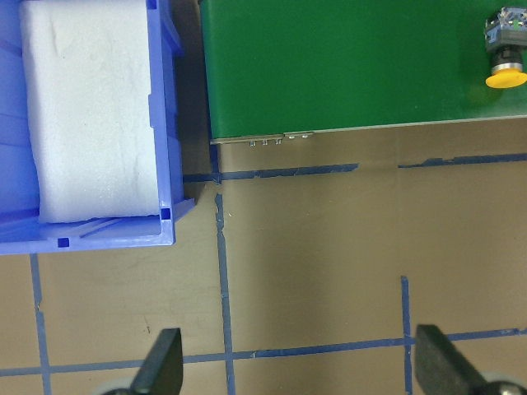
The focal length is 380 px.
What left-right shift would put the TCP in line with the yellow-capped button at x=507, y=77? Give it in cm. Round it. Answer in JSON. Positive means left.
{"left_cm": -25}
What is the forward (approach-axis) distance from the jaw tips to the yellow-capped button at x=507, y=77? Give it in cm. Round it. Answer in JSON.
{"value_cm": 26}
